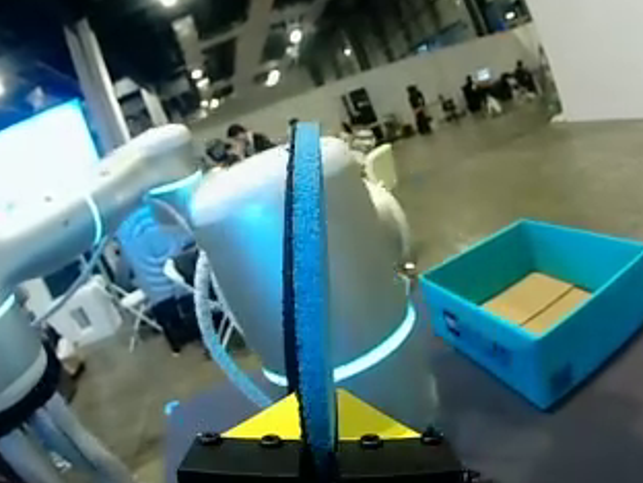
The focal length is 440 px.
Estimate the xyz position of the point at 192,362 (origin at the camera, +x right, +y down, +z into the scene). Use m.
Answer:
(-0.989, 0.929, 3.149)

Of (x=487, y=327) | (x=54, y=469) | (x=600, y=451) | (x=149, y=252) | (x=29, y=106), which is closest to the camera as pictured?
(x=600, y=451)

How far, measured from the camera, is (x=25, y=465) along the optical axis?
4.028 feet

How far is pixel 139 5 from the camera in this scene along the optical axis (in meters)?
5.363

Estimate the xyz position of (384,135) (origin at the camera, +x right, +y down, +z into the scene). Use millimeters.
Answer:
(1017, -1716, 6834)

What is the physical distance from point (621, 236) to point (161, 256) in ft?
10.670

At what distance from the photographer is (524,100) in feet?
21.261

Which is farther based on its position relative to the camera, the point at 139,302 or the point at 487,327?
the point at 139,302

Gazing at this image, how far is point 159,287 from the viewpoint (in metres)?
3.229

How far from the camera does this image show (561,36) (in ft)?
16.399

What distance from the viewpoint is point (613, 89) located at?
15.332ft

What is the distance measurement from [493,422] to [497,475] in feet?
0.364

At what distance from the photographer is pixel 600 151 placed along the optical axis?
3926mm

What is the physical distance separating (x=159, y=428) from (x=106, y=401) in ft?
3.059

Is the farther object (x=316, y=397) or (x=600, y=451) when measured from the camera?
(x=600, y=451)

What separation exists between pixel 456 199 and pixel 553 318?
3703mm

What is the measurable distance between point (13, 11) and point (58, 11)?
0.708 m

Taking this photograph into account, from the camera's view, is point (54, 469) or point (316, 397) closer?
point (316, 397)

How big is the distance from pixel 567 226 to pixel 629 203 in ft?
1.860

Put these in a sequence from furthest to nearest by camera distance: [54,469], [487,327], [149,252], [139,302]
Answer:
[139,302] > [149,252] > [54,469] > [487,327]

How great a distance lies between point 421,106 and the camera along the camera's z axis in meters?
6.716

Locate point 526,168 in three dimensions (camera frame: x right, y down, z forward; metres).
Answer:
(2.279, -0.806, 4.401)

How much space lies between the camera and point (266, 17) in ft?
20.882
